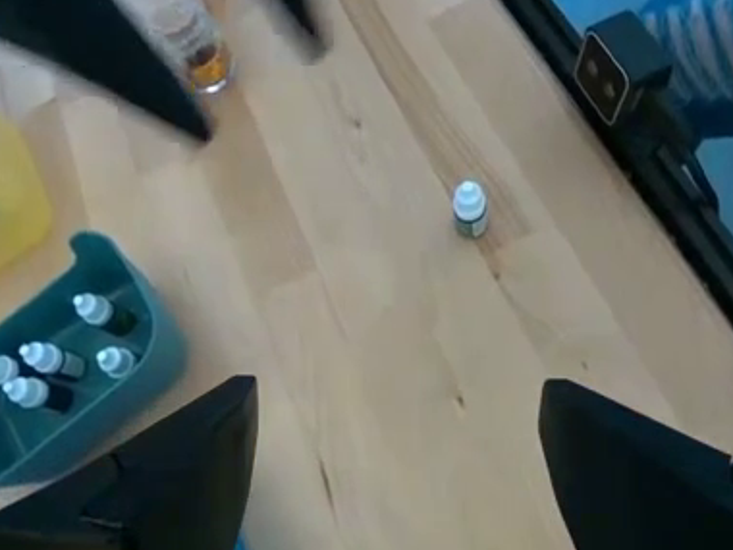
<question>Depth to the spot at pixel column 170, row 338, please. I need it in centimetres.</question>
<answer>About 35.9 cm</answer>
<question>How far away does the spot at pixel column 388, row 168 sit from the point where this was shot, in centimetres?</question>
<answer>About 41.3 cm</answer>
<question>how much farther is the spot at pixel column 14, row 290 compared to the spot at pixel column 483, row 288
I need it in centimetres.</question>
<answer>About 7.0 cm</answer>
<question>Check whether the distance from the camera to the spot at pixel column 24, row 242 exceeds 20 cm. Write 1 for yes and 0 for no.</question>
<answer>1</answer>
